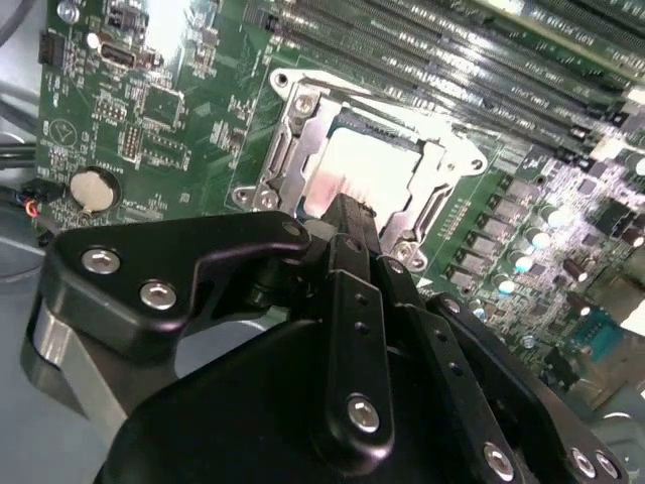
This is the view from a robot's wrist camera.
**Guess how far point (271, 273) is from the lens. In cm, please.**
Looks like 10.6 cm.

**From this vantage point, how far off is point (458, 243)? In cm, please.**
20.2 cm or so.

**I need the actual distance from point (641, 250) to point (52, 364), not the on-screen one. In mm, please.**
Straight line: 244 mm.

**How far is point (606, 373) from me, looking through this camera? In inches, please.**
Around 8.3 in.

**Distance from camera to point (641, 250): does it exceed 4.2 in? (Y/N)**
Y

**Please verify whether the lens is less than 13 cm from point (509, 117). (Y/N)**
N

